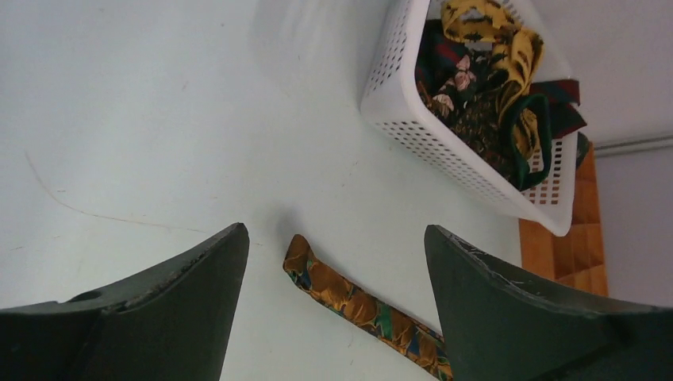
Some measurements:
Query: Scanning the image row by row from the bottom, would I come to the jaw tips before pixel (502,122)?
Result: yes
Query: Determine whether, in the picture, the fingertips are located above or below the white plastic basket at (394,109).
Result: below
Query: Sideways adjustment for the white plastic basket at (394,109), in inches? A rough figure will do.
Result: right 2
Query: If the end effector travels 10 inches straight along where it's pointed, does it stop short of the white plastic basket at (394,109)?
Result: no
